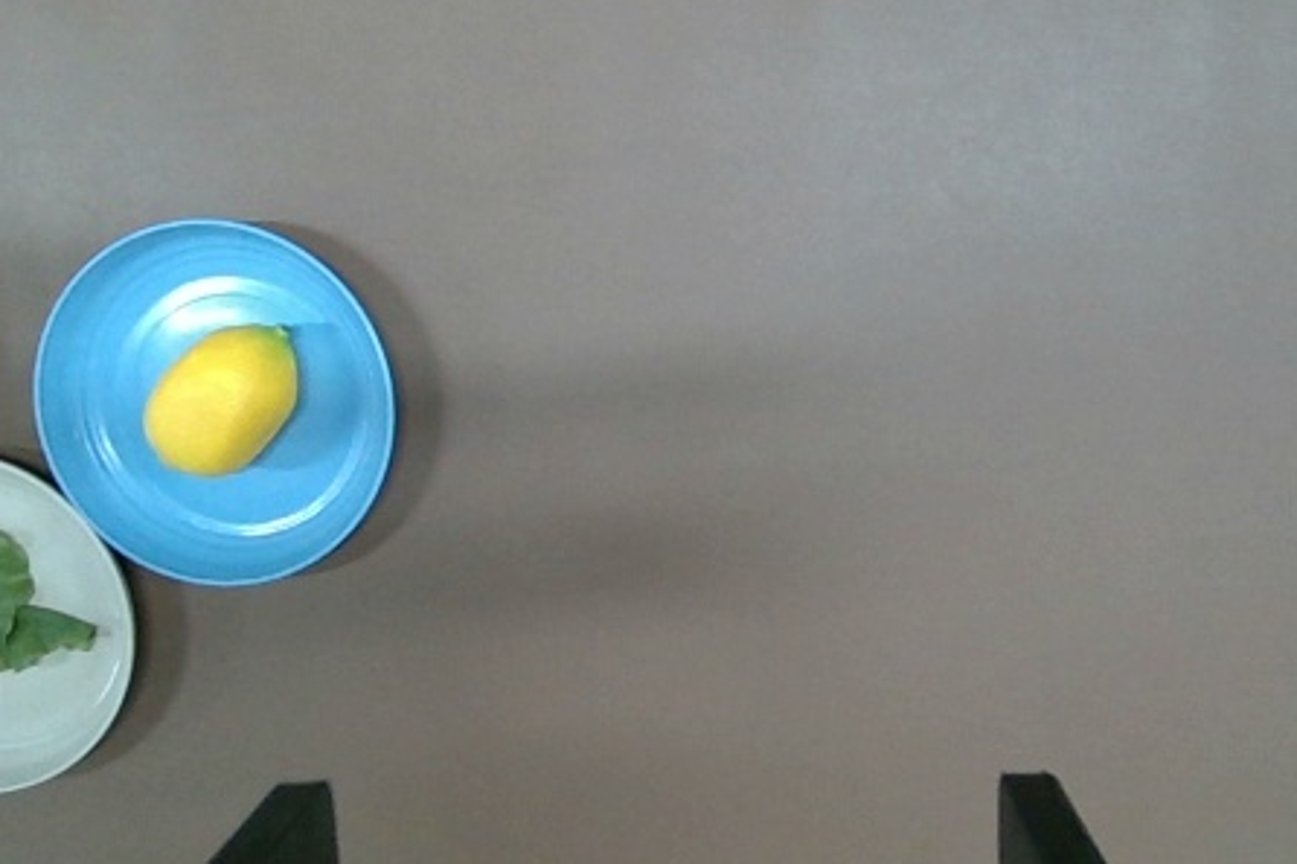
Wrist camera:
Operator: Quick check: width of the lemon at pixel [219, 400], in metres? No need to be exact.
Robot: Looks like 0.06 m.
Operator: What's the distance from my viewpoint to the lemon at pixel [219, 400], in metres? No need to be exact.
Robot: I'd say 0.56 m.
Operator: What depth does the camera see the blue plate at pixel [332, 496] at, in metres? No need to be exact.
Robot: Looks like 0.61 m.
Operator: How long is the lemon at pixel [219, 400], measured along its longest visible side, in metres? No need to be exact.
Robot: 0.09 m or so.
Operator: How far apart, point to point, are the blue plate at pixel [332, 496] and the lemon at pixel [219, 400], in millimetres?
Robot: The distance is about 86 mm.
